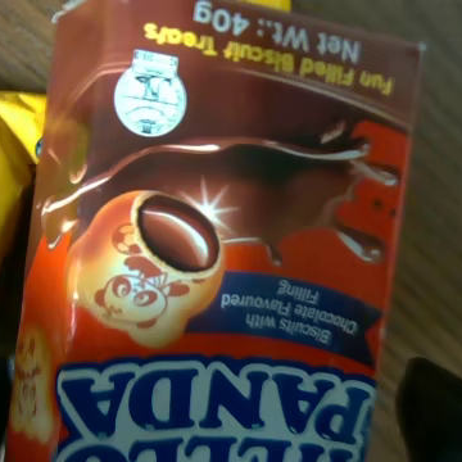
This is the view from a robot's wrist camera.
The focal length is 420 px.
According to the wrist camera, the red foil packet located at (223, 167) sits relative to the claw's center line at 5.2cm up.
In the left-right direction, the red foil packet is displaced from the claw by 0.4cm to the right.
